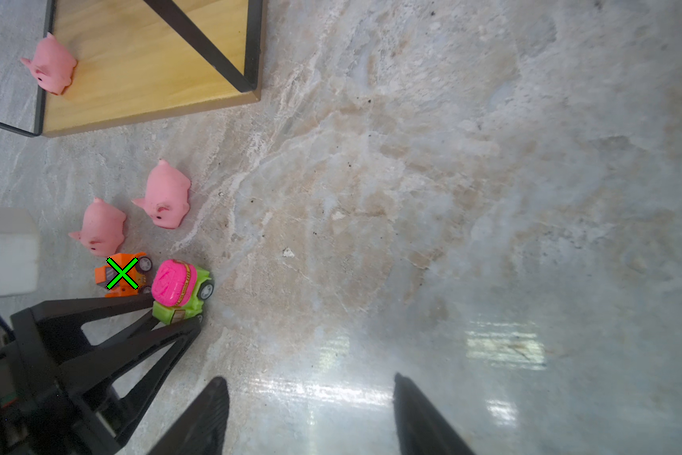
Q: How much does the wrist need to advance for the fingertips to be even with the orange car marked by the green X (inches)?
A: roughly 4.8 inches
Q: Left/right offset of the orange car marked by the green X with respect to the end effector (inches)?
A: left by 5.9 inches
